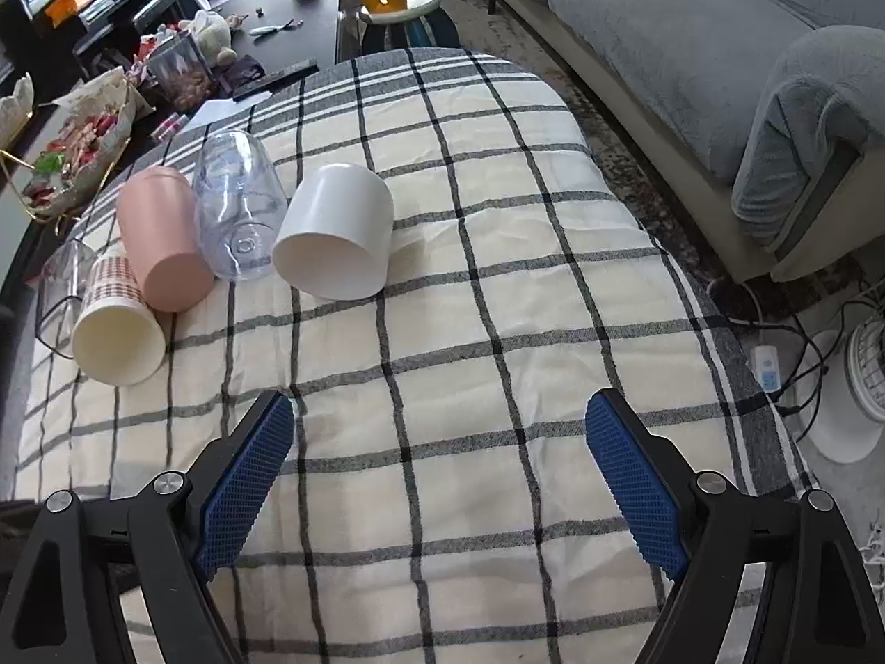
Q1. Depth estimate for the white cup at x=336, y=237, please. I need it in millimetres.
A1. 214mm

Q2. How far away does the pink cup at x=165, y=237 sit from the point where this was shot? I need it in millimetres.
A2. 253mm

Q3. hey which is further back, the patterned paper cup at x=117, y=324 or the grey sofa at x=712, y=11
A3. The grey sofa

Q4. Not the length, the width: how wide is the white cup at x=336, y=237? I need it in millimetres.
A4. 61mm

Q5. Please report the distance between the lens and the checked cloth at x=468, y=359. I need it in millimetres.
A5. 230mm

